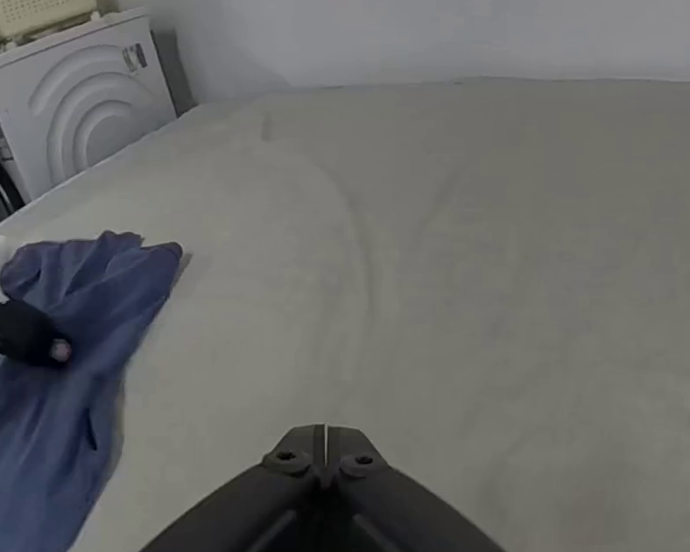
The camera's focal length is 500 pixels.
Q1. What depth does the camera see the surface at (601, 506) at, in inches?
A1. Approximately 9.5in

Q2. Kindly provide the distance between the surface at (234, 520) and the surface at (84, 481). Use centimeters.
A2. Approximately 32.6cm

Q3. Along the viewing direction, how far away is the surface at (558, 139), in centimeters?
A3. Approximately 64.3cm

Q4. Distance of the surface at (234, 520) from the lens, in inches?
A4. Approximately 3.0in

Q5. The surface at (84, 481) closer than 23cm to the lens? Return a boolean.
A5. False

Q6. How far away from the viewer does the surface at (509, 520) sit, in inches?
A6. Approximately 10.0in

